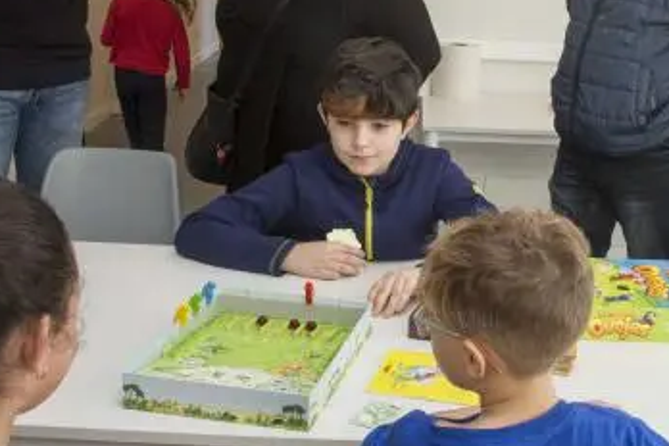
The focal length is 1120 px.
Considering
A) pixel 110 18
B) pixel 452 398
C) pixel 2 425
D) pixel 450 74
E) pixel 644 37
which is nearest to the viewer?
pixel 2 425

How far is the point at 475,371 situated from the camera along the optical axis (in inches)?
51.9

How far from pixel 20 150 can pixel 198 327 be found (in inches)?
52.9

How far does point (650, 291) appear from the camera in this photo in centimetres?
203

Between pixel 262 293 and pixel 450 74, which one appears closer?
pixel 262 293

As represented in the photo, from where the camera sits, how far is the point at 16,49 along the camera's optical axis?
9.19 feet

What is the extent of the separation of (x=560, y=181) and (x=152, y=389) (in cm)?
161

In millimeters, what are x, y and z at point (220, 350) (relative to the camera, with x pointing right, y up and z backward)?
(-170, -192, -1756)

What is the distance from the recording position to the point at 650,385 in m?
1.69

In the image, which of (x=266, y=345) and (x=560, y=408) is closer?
(x=560, y=408)

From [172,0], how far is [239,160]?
3.56m

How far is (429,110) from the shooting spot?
4079mm

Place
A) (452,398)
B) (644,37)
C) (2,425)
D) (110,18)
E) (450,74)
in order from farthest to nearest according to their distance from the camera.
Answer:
(110,18) → (450,74) → (644,37) → (452,398) → (2,425)

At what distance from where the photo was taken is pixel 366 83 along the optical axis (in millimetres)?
2096

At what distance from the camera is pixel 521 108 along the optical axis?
4.15 m

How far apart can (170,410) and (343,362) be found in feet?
0.84

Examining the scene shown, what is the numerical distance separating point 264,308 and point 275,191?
401 millimetres

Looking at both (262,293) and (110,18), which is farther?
(110,18)

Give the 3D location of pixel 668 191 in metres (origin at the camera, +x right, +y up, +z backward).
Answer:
(0.84, 0.08, -2.77)

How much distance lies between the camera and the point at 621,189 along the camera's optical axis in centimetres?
280

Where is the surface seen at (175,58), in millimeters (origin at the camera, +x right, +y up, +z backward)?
(-833, 874, -6011)

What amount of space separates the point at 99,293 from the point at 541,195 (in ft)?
9.51

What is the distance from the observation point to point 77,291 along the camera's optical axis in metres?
1.18
